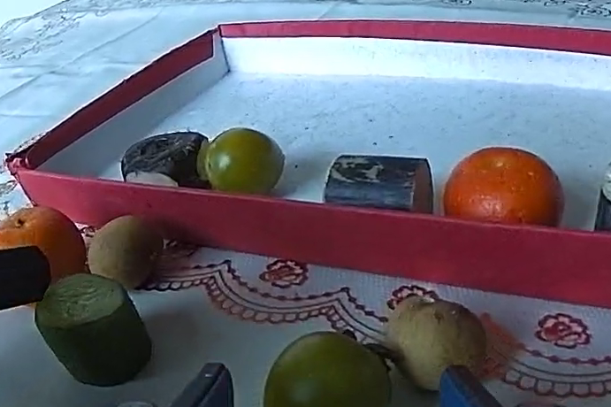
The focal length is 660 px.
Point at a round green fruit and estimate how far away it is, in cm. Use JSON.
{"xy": [327, 389], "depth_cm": 16.4}
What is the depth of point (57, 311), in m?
0.200
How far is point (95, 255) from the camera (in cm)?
24.1
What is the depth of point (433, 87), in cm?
37.0
